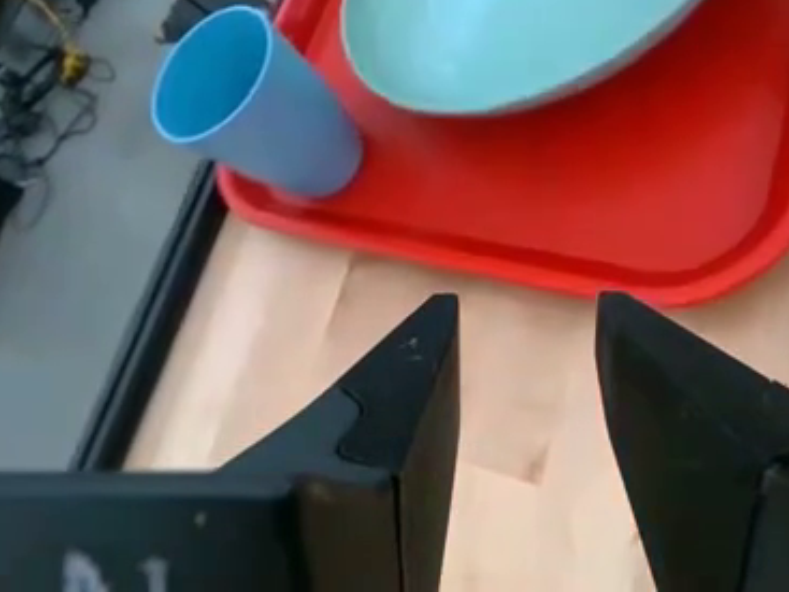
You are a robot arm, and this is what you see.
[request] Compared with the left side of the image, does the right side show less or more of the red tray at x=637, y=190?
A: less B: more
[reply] B: more
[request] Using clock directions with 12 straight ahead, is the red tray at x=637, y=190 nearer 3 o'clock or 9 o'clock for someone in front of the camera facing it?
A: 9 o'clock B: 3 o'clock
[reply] A: 9 o'clock
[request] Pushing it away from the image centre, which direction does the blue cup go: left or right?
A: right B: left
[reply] B: left
